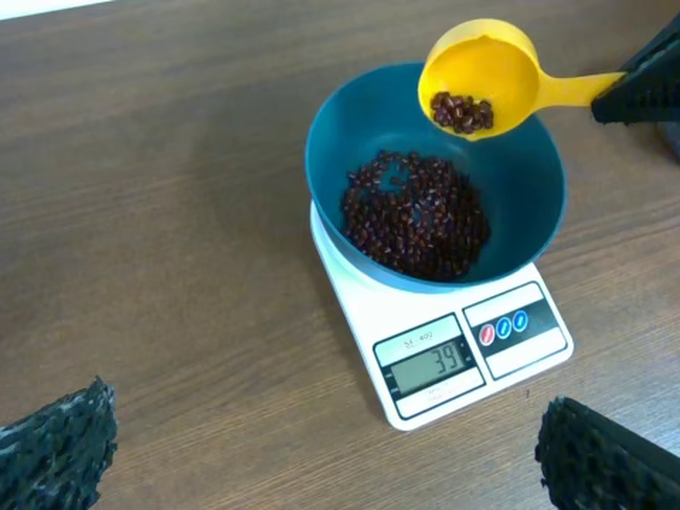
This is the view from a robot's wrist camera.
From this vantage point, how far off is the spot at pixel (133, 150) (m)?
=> approx. 0.398 m
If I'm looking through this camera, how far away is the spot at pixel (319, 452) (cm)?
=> approx. 31.3 cm
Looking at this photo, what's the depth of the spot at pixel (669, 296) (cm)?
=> approx. 38.8 cm
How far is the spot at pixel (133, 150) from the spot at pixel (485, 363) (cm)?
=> approx. 33.8 cm
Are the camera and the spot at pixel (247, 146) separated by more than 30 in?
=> nope
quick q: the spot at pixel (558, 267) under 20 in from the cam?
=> yep
